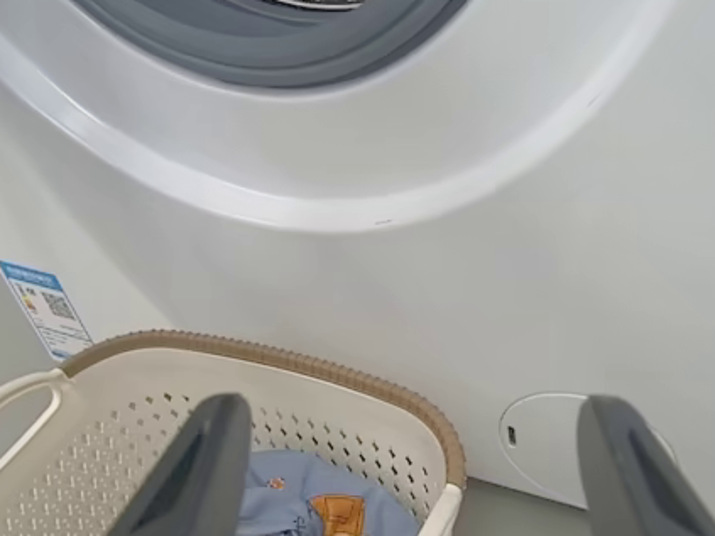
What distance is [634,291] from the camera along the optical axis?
1.258 feet

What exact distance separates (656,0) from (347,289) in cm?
23.8

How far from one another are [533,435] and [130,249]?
0.281 m

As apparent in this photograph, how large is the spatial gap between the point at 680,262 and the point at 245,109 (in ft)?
0.768

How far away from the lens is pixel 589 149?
34.5 cm

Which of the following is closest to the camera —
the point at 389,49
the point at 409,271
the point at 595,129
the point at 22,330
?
the point at 595,129

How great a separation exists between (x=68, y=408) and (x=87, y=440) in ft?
0.088

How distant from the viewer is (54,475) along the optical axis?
1.701 ft

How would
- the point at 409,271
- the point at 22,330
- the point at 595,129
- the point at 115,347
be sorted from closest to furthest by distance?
the point at 595,129
the point at 409,271
the point at 115,347
the point at 22,330

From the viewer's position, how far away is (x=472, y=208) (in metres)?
0.395

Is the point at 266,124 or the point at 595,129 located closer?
the point at 595,129

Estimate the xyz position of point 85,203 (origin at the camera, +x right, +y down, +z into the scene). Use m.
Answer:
(-0.173, -0.040, 0.537)

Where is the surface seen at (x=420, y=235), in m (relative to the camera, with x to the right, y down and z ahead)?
(0.032, -0.016, 0.422)

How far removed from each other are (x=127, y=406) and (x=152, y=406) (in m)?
0.017

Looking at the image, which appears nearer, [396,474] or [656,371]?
[656,371]

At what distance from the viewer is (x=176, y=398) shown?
0.554 m

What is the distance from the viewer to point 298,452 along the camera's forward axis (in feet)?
1.645

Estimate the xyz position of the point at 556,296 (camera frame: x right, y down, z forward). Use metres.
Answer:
(0.098, 0.014, 0.407)

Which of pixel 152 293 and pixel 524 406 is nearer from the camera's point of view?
pixel 524 406

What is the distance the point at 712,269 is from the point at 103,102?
34.5 centimetres

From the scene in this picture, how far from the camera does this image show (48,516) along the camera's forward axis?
0.517 m

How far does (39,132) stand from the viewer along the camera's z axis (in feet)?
1.672

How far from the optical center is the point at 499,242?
0.401 m
